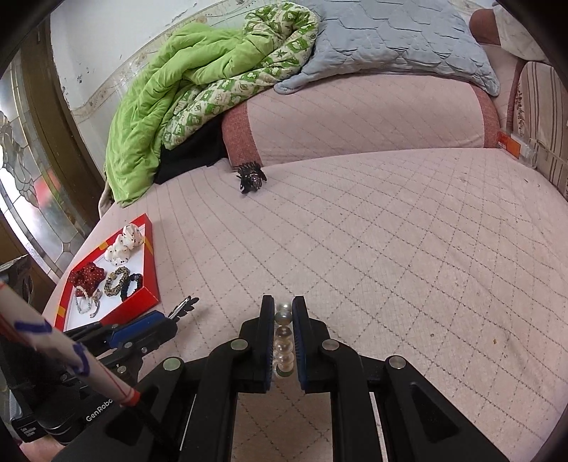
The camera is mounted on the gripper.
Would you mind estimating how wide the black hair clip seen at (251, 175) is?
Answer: 4.6 cm
